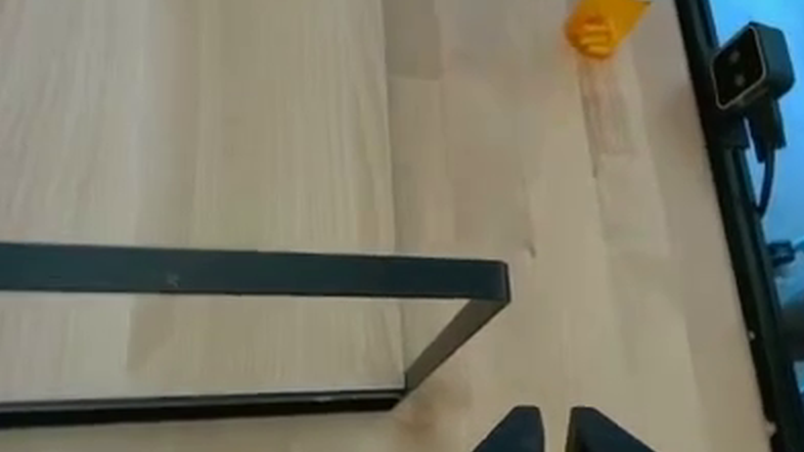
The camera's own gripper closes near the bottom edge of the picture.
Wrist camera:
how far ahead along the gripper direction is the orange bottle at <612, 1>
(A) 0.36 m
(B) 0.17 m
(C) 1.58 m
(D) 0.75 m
(A)
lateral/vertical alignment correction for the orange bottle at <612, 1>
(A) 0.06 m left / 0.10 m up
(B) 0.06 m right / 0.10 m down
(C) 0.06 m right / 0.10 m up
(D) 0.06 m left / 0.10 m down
(C)
